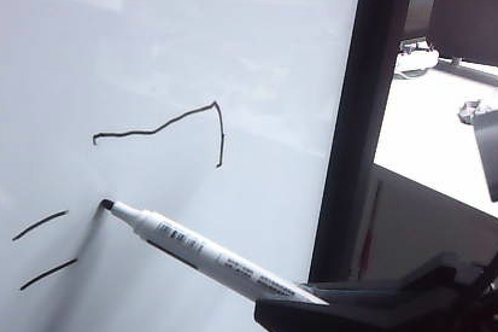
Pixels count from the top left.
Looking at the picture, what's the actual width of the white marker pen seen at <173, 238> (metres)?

0.014 m, roughly.

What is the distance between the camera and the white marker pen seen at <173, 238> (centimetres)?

Close to 25.3 cm.

